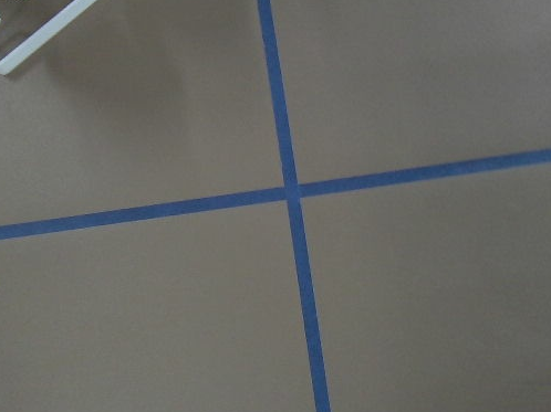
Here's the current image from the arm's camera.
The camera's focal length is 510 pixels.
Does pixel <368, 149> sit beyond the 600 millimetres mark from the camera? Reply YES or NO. NO
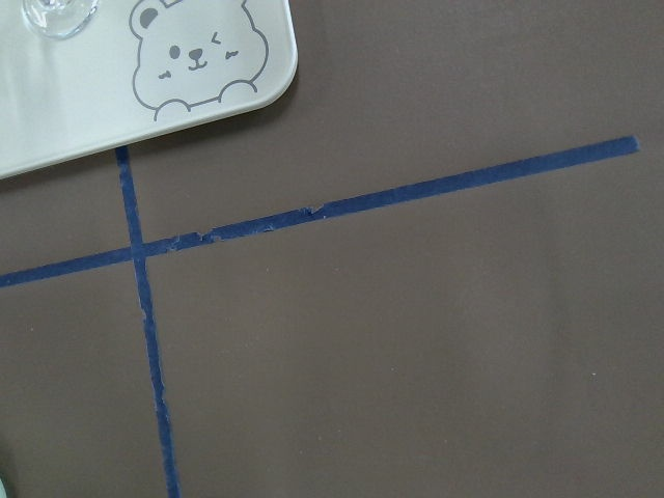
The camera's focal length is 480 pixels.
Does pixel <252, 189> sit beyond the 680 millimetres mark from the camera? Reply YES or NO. NO
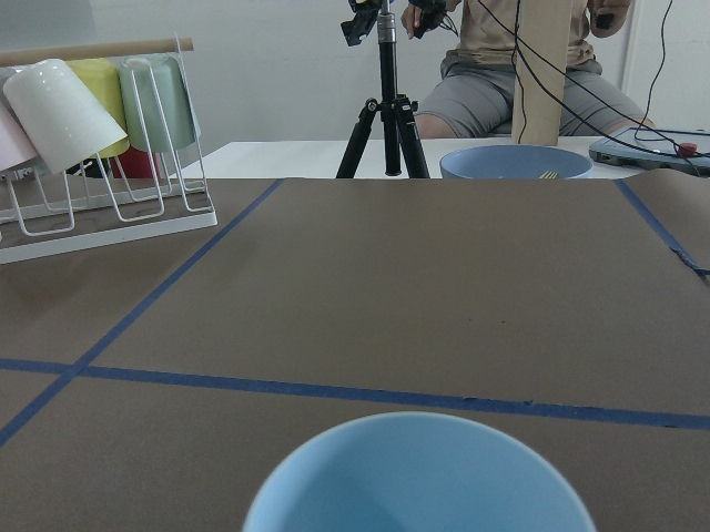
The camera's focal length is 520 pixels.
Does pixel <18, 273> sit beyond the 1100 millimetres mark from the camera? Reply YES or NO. NO
